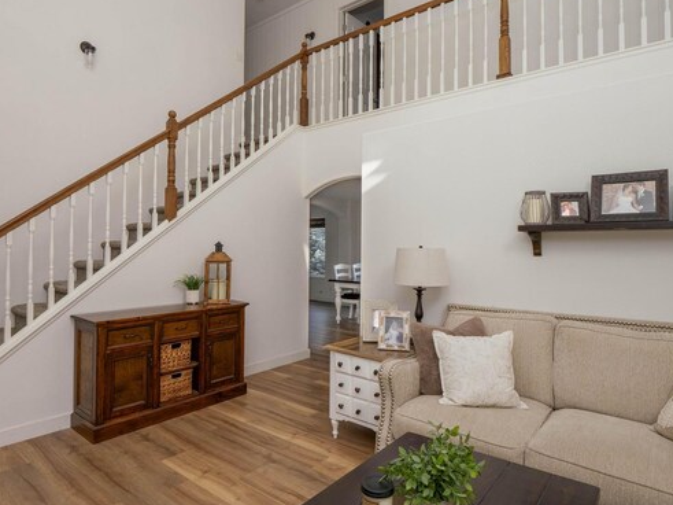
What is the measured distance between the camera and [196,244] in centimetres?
439

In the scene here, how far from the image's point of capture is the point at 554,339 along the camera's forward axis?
2.89 metres

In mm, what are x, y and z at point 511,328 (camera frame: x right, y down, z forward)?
(1165, 506, 3007)

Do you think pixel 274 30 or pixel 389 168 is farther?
pixel 274 30

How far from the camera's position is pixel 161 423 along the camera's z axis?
3.53m

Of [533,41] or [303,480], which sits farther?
[533,41]

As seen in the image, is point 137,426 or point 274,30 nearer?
point 137,426

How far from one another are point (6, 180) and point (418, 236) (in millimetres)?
3844

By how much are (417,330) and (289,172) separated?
3014mm

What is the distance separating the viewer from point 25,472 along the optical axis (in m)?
2.71

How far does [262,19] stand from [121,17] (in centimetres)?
349

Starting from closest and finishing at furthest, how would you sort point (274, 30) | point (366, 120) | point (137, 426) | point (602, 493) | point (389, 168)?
point (602, 493), point (137, 426), point (389, 168), point (366, 120), point (274, 30)

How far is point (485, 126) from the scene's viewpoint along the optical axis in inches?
140

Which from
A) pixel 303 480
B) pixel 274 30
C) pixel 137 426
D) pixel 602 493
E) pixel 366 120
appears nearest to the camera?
pixel 602 493

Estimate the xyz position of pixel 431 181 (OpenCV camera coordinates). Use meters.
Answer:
(0.81, -0.61, 3.84)

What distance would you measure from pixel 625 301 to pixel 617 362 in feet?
1.86

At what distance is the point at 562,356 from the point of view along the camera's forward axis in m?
2.80

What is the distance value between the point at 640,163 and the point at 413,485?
8.78ft

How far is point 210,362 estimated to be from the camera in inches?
158

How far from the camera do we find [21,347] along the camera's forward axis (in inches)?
125

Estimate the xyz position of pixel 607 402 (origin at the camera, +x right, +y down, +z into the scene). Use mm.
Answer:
(1532, 848, 2584)

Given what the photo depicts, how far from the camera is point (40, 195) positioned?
165 inches

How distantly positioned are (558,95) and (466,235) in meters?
1.20
